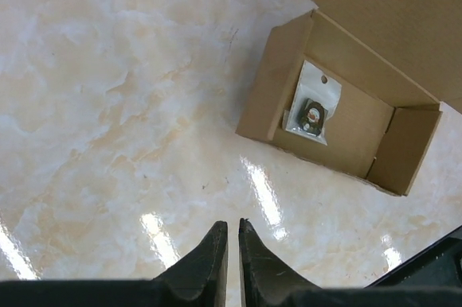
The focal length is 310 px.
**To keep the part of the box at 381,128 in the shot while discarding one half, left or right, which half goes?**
Left

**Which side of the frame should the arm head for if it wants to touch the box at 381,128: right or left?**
Right

